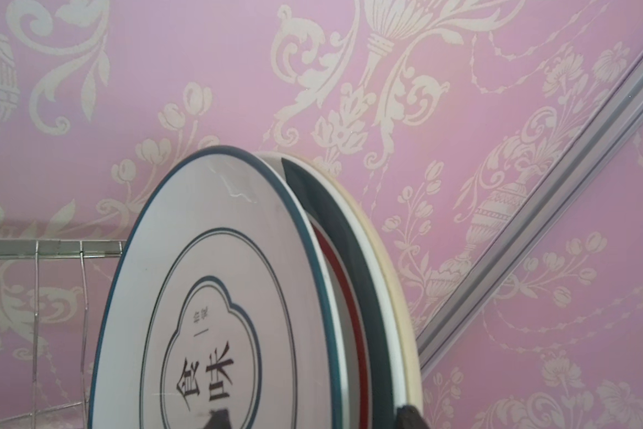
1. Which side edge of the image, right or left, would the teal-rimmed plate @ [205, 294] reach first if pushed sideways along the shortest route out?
left
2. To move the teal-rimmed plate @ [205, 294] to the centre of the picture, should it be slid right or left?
right
